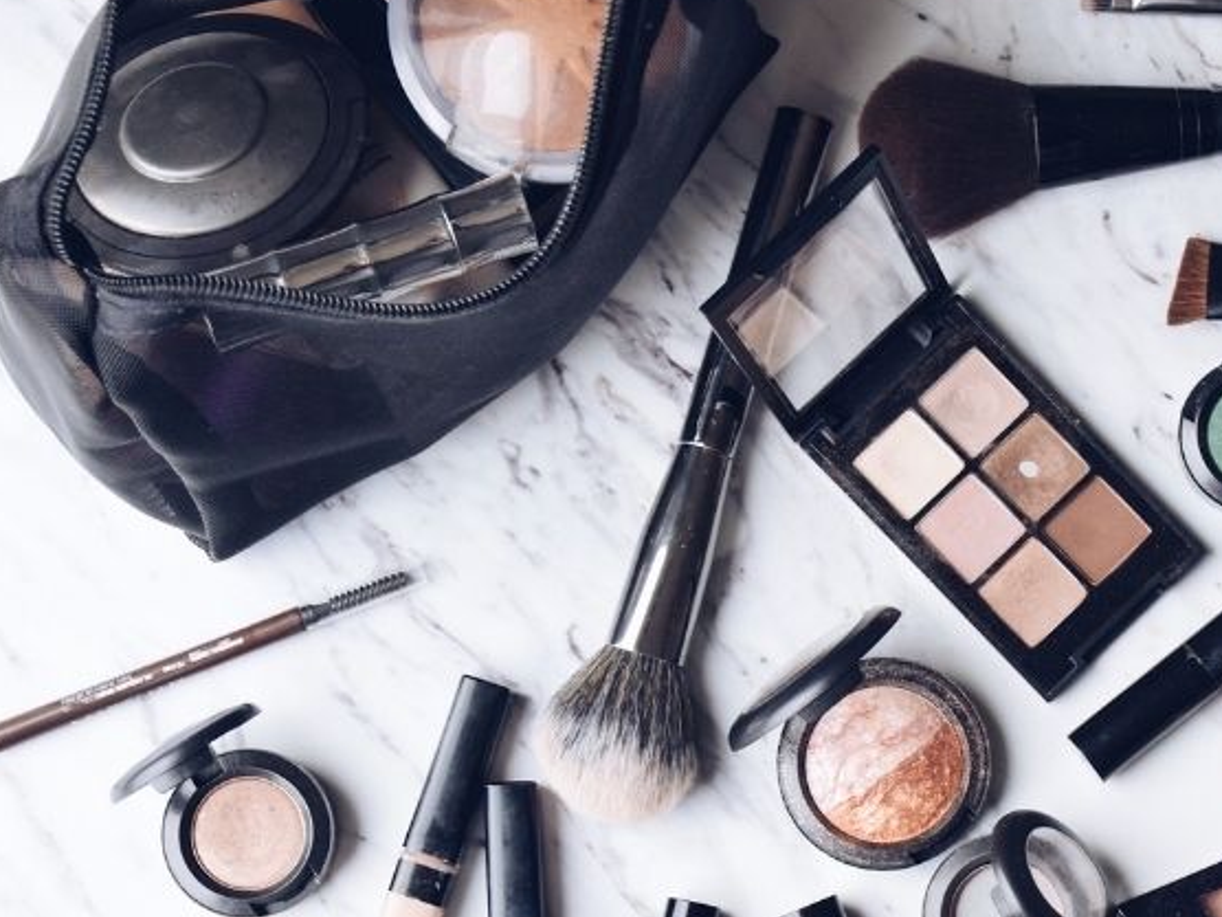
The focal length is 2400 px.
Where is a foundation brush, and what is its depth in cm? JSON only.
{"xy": [669, 570], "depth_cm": 56.6}
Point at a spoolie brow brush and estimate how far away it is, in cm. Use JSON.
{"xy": [139, 682], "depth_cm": 57.6}
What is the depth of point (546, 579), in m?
0.584
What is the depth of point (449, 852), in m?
0.570
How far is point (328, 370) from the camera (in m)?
0.523
